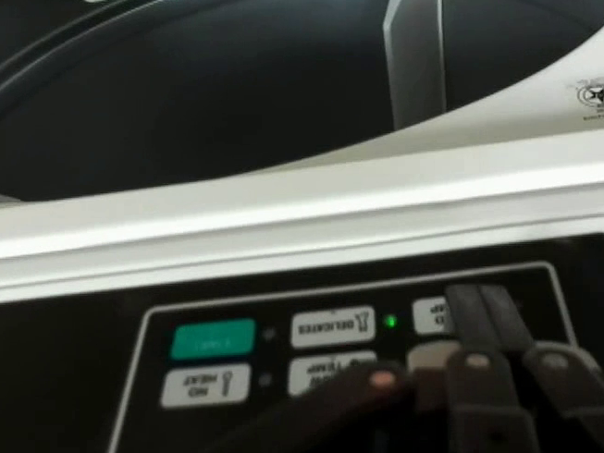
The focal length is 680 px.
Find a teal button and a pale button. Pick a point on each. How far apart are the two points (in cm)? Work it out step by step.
Teal button: at (212, 339), depth ≈ 19.3 cm
Pale button: at (429, 318), depth ≈ 18.8 cm
Offset in the image plane ≈ 6.2 cm
Depth offset = 19.3 - 18.8 = 0.5 cm
Straight-line distance = sqrt(offset in the image plane^2 + depth offset^2) = sqrt(6.2^2 + 0.5^2) = 6.2 cm
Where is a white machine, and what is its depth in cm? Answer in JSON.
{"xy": [347, 191], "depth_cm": 22.7}
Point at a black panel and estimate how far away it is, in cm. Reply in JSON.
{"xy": [5, 422], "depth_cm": 18.4}
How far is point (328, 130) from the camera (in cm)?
88.2
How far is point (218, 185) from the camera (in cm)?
24.0
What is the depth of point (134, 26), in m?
0.74
